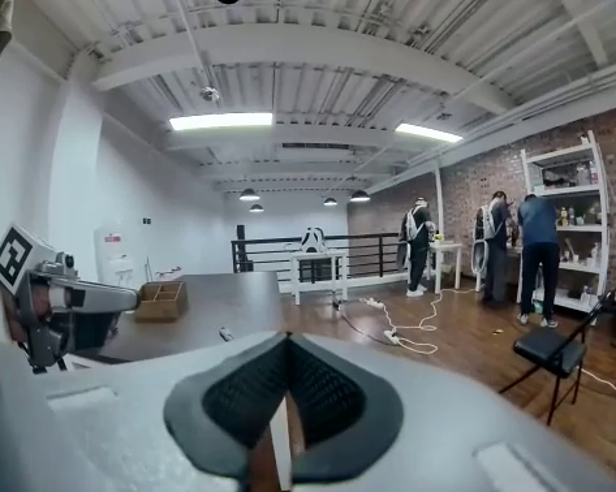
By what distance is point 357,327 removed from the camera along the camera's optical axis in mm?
2045

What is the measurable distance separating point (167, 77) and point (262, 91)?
1.14 m

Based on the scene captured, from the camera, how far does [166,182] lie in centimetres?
279.2

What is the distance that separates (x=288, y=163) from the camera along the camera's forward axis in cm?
420.5

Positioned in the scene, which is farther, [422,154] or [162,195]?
[422,154]

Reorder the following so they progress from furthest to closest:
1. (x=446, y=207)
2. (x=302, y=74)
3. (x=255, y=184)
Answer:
1. (x=255, y=184)
2. (x=446, y=207)
3. (x=302, y=74)

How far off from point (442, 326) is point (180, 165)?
4.80 m

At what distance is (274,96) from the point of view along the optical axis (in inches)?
85.34

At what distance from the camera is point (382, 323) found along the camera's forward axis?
2066 millimetres

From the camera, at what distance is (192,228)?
3834 millimetres

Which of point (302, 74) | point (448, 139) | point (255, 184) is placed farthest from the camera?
point (255, 184)

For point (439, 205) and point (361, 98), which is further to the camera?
point (439, 205)

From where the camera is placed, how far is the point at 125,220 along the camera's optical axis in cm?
188.1

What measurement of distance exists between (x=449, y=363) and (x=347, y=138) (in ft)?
10.74

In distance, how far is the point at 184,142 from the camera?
259.6 cm

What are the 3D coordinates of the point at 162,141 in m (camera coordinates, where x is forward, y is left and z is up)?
(2.475, 2.333, 1.715)

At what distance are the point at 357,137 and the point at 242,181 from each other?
2.78 metres

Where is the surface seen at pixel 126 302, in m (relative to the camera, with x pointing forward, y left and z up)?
(0.175, 0.212, -0.069)

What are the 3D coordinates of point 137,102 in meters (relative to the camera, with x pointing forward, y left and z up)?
(1.626, 2.118, 1.844)

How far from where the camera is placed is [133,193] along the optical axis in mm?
2011

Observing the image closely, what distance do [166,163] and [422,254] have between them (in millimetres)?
4378

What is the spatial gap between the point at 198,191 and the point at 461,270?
5.73m

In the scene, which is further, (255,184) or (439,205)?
(255,184)
